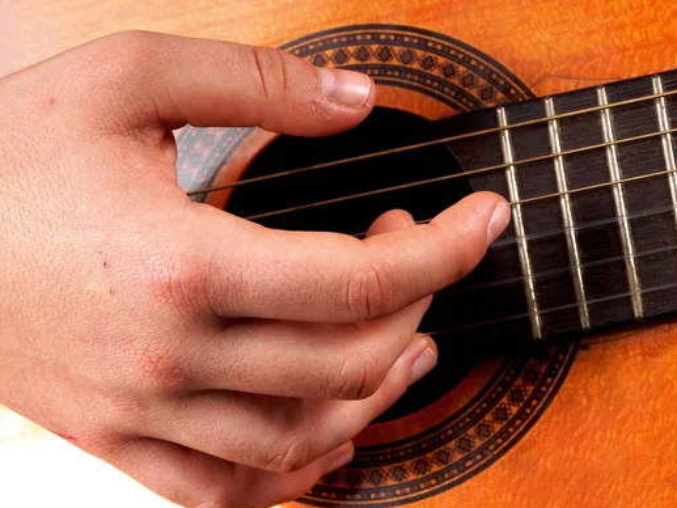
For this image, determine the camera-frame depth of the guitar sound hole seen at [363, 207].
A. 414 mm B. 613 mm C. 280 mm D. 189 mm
C
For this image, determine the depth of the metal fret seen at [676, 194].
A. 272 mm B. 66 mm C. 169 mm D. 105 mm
A
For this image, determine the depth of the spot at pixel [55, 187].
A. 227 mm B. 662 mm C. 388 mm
A
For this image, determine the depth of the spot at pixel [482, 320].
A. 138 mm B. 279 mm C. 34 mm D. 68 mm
B
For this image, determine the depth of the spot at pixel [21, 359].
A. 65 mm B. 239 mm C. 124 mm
B
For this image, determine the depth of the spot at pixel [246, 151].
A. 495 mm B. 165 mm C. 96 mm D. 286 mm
D
